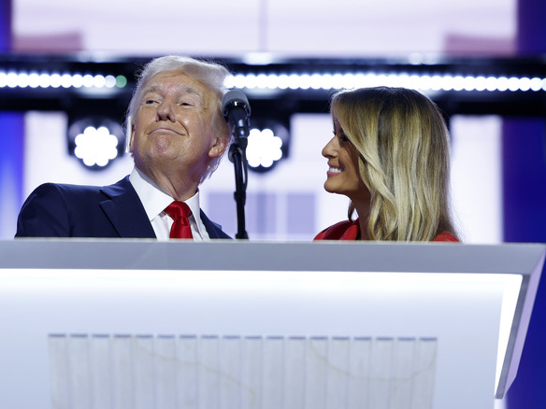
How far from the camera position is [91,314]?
5.68 feet

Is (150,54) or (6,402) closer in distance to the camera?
(6,402)

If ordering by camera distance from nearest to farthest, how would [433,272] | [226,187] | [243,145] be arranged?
[433,272], [243,145], [226,187]

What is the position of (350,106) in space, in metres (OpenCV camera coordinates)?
(0.18, -0.23, 3.80)

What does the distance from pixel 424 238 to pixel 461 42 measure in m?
4.04

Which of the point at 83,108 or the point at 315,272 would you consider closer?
the point at 315,272

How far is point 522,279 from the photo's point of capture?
1726mm

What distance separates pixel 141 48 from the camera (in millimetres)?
7345

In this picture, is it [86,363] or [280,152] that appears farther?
[280,152]

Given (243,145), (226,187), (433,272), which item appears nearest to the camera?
(433,272)

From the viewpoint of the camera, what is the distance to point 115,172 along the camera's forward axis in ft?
27.3

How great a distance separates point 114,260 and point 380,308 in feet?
0.97

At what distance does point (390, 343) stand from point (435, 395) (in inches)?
3.3

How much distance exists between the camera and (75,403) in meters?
1.74

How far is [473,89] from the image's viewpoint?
288 inches

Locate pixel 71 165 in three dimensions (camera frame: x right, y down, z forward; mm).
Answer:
(-1062, -205, 8574)

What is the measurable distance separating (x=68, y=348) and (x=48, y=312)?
0.15ft

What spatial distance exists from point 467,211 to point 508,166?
0.41m

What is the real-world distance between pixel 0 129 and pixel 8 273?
6870mm

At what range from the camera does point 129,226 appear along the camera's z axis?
354cm

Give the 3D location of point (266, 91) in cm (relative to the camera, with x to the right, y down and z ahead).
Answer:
(-3, -51, 728)

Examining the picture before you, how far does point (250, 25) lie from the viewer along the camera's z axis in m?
7.44

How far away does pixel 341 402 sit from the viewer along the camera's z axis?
1748 millimetres
